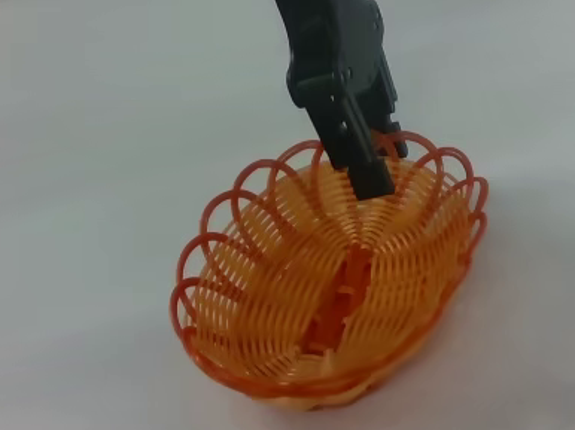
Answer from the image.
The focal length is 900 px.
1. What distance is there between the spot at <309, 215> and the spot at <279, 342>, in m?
0.083
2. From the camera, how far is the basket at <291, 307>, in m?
0.422
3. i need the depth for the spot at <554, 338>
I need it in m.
0.393
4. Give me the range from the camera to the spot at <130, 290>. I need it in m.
0.461
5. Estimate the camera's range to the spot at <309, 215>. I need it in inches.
18.2
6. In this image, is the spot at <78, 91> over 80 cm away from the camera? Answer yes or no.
no
